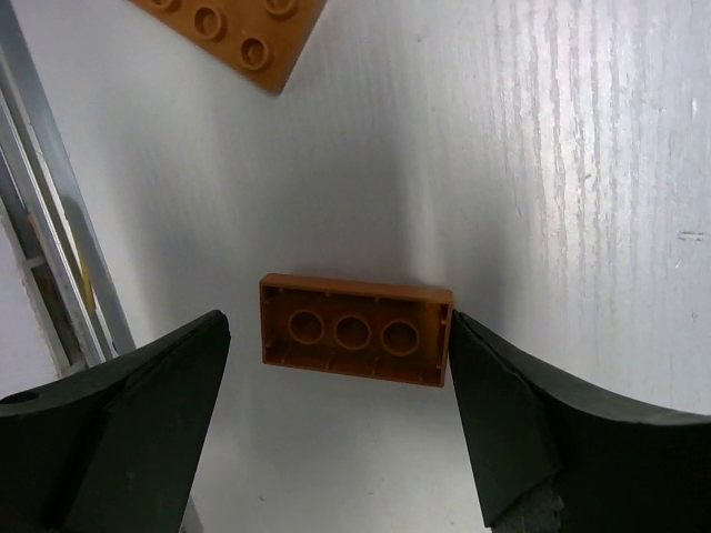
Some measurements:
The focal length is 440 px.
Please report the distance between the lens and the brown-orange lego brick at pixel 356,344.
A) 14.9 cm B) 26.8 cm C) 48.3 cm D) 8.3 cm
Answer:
A) 14.9 cm
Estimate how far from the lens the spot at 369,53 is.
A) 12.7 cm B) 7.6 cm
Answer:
A) 12.7 cm
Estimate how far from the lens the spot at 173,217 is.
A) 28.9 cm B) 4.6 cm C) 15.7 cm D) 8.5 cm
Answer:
C) 15.7 cm
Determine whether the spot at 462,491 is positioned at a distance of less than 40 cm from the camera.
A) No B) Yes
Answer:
B) Yes
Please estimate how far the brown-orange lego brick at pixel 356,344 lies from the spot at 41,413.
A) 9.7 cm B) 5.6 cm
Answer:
A) 9.7 cm
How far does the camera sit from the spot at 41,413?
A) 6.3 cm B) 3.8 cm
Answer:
A) 6.3 cm
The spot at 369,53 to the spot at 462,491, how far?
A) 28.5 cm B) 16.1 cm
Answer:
B) 16.1 cm
